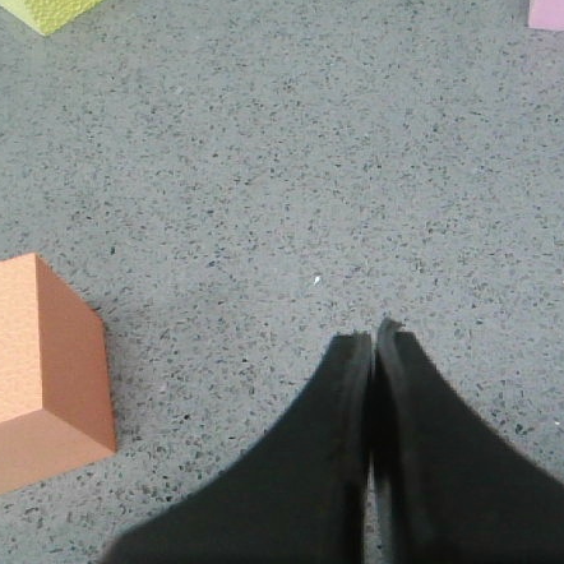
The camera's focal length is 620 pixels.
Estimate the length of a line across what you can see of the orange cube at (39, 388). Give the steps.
Physical span: about 8.4 cm
Edges: (39, 258), (39, 480)
Span in pixels = 480 - 258 = 222 px
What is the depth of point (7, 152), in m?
0.334
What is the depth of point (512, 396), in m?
0.251
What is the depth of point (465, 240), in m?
0.291
